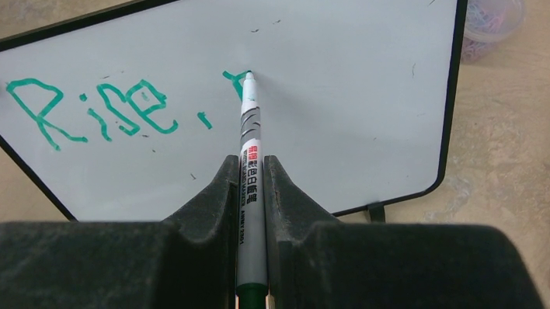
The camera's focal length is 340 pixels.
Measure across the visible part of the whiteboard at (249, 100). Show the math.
Actual size: about 28.7 cm
Endpoints: (18, 158), (452, 50)
Size in pixels = sqrt((452 - 18)^2 + (158 - 50)^2) = 447 px
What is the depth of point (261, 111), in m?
0.216
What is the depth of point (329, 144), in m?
0.237
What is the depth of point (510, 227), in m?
0.295
